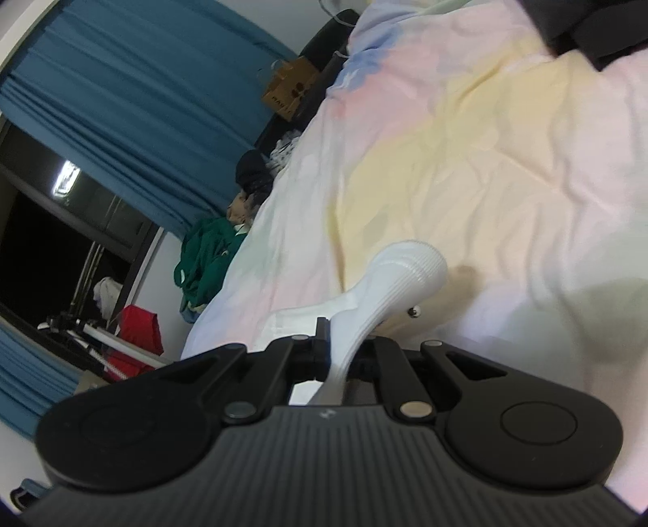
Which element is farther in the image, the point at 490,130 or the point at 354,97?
the point at 354,97

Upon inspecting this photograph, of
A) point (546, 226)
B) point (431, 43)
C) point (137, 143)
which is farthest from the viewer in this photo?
point (137, 143)

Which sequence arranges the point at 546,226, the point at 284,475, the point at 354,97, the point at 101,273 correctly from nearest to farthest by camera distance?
the point at 284,475, the point at 546,226, the point at 354,97, the point at 101,273

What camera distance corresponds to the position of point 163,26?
1204 millimetres

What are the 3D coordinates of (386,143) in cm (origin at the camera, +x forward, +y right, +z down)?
(35.7, 6.9, -13.9)

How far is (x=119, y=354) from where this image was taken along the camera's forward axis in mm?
1028

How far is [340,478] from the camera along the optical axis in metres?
0.041

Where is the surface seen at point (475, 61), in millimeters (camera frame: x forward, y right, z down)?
(281, 175, -234)

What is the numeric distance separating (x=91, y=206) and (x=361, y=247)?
1.808 meters

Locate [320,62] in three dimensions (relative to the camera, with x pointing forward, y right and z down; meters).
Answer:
(1.366, -0.053, -1.011)

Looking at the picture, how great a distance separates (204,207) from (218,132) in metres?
0.429

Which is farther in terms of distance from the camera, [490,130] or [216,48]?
[216,48]

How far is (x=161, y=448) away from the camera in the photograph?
1.63 inches

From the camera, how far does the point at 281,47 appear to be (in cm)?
156.9

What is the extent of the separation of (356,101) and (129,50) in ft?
5.388

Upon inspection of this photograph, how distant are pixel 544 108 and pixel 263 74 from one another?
179.6 cm

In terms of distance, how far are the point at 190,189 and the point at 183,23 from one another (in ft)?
3.515

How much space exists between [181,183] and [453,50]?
1.464 meters

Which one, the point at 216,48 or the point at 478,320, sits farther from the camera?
the point at 216,48

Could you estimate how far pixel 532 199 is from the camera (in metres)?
0.169

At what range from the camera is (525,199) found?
17.4cm

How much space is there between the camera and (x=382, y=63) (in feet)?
1.649

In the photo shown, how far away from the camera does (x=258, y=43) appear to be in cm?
152.6
